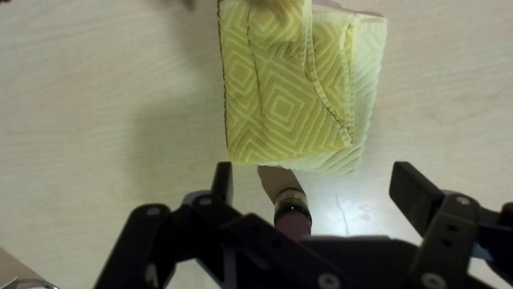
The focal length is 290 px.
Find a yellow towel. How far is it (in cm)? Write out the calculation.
Position in the image: (299, 71)
Opposite edges: (224, 76), (375, 93)
Size in the image = sqrt((375 - 224)^2 + (93 - 76)^2) = 152 px
True size ≈ 19.0 cm
Depth = focal length * true size / size in the image = 290 * 19.0 / 152 = 36.2 cm
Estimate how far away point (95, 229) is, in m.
0.46
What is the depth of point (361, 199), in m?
0.41
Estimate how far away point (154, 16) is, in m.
0.39
